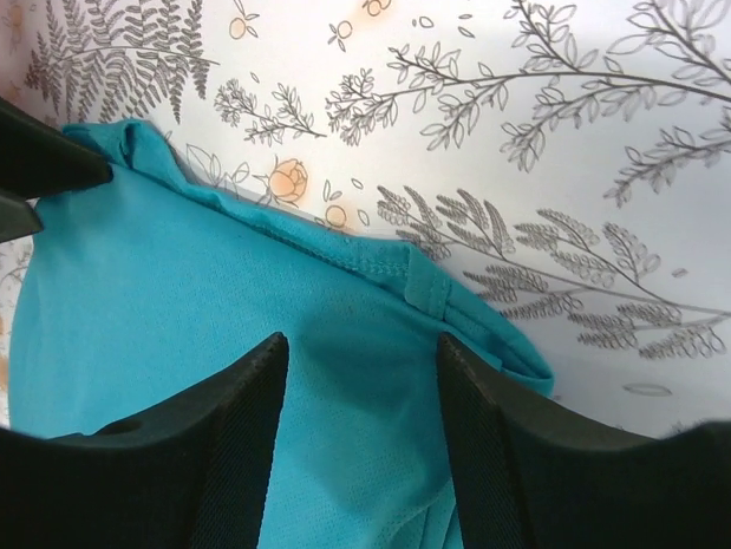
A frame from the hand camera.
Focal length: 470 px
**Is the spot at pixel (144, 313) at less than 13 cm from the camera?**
Nope

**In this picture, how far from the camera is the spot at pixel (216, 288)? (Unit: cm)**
18.2 cm from the camera.

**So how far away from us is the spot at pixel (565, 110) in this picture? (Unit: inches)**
That's 5.1 in.

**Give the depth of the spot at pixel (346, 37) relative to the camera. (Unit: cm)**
Approximately 16.1 cm.

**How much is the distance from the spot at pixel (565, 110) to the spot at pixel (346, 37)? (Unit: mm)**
It comes to 79 mm.

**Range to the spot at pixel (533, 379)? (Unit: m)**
I'd say 0.138 m.

